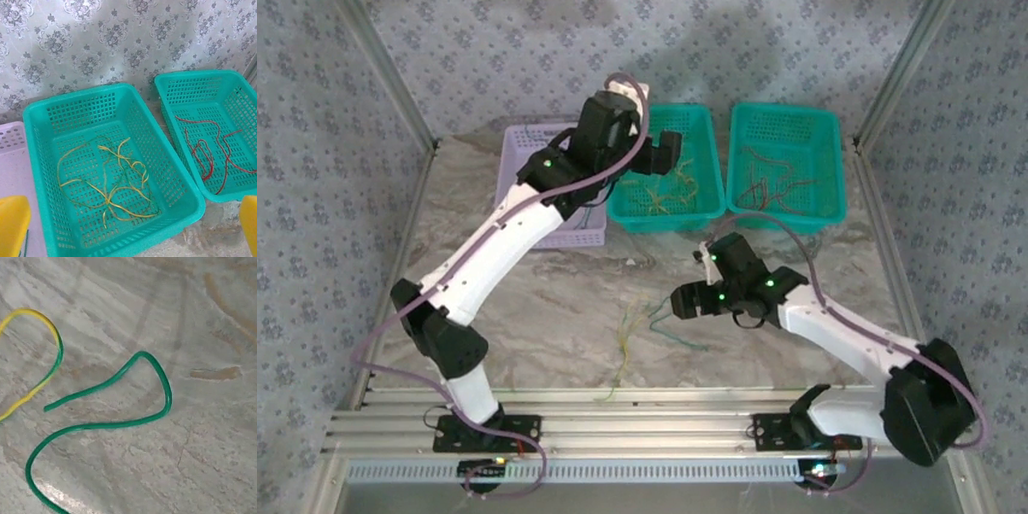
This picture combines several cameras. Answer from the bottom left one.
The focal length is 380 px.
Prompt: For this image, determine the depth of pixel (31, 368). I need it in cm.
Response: about 22.0 centimetres

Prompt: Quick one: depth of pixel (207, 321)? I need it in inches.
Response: about 7.3 inches

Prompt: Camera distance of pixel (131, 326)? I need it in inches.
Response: about 7.8 inches

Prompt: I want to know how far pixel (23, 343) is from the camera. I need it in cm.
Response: about 22.3 centimetres

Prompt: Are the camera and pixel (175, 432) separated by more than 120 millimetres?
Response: yes

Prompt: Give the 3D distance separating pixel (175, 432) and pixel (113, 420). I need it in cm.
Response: about 3.4 centimetres

